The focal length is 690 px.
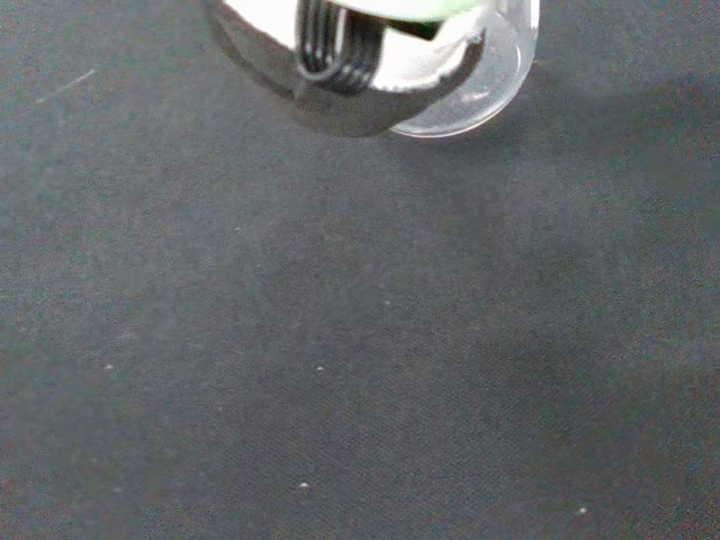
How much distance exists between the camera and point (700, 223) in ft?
0.524

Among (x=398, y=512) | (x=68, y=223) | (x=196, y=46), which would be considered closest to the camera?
(x=398, y=512)

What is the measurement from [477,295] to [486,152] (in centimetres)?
4.2

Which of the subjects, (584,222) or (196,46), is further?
(196,46)

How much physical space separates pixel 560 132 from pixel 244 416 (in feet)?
0.346

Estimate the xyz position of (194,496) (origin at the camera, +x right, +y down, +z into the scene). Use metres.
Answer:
(-0.034, 0.046, 0.139)

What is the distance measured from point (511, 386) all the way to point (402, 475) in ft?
0.096

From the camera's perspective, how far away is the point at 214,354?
155 millimetres

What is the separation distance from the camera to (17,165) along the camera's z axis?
0.189 meters

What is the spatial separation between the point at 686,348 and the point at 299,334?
0.083 meters

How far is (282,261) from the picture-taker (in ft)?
0.543

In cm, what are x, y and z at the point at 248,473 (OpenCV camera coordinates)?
(-2.3, 4.1, 14.1)

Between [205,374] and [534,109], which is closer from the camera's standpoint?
[205,374]

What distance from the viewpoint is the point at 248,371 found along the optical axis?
0.152 meters

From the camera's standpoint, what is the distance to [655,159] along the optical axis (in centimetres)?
17.0

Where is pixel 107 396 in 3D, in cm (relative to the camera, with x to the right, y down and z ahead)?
(-5.6, 2.8, 15.2)

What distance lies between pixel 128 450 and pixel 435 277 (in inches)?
3.02

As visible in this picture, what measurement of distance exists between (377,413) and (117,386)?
0.058m

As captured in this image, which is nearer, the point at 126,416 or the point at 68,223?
the point at 126,416

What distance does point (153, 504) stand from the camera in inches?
5.49

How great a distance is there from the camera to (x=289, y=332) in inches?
6.13

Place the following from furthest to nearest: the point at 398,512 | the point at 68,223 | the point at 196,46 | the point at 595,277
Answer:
the point at 196,46 > the point at 68,223 > the point at 595,277 > the point at 398,512

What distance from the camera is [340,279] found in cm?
16.2
